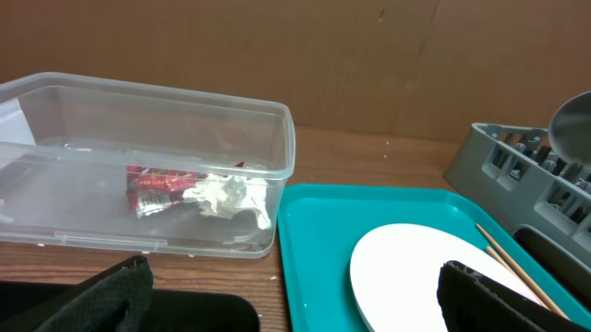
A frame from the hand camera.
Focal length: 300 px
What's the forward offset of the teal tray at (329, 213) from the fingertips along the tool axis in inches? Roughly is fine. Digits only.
10
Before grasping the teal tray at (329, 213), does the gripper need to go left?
nope
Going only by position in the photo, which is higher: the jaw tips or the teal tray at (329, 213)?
the teal tray at (329, 213)
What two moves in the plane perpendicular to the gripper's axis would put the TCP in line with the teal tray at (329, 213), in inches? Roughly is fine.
2 right, 6 down
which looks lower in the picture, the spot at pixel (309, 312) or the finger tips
the spot at pixel (309, 312)
